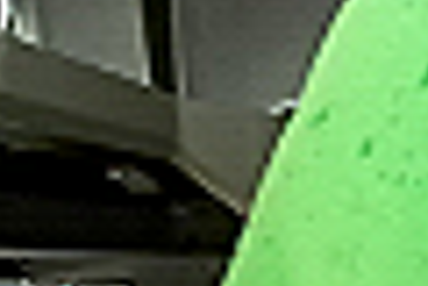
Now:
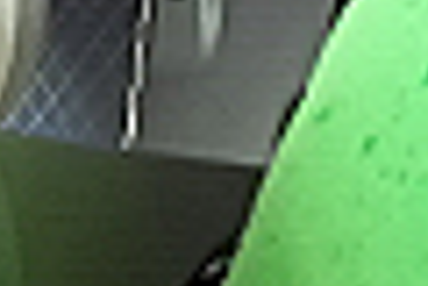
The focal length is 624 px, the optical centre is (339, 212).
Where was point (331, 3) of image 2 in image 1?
[138, 8]
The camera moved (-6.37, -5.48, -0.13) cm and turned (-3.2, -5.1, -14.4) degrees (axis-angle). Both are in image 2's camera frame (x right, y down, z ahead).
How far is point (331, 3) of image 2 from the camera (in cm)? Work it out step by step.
Match in image 1: (138, 8)
Lens distortion: small
With the camera's turn undone = (138, 8) rotated by (3.2, 5.1, 14.4) degrees = (254, -63)
Shift in x = 254 - 331 = -77 px
Pixels from centre = 254 - 339 = -85 px
Depth = (focal length * move right - pixels from centre * move ahead) / shift = (624 * (-6.37) - (-85) * (-0.13)) / (-77) = (-3974.88 - 11.05) / (-77) = -3985.93 / (-77) = 51.8 cm
